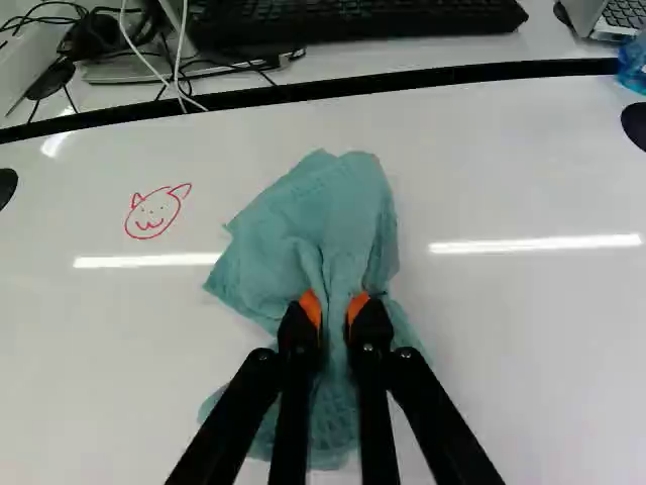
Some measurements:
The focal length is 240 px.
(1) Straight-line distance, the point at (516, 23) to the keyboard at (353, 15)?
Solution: Just about 212 millimetres.
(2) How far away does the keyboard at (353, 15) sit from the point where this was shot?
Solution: Depth: 309 millimetres.
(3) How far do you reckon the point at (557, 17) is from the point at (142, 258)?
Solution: Roughly 623 millimetres.
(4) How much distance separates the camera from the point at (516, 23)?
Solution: Roughly 301 millimetres from the viewpoint.
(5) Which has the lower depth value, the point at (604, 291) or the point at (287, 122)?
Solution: The point at (604, 291) is in front.
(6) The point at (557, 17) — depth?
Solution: About 323 millimetres.
